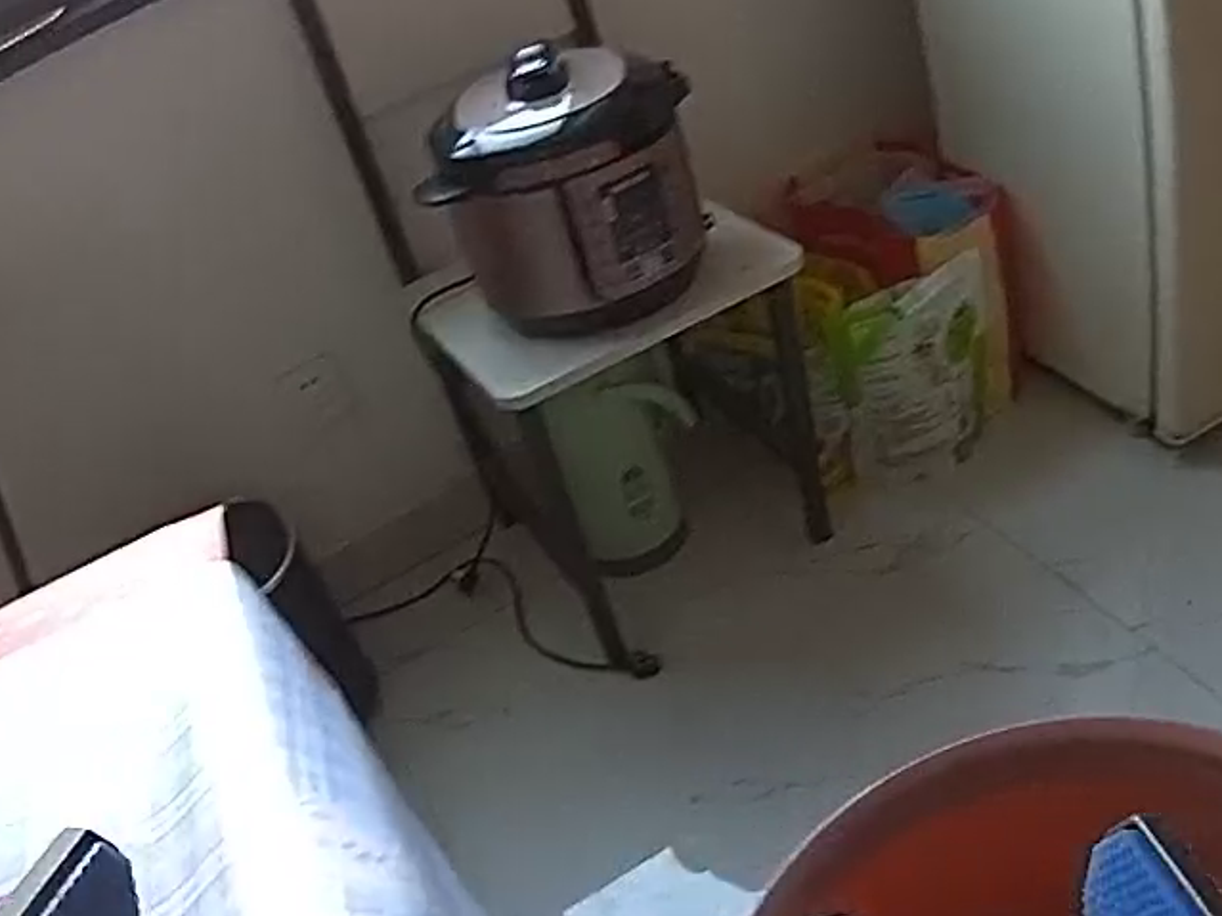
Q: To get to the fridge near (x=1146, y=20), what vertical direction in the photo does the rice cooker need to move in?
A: Up
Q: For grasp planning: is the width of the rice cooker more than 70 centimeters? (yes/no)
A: No
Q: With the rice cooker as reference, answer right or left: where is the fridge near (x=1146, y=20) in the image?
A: Right
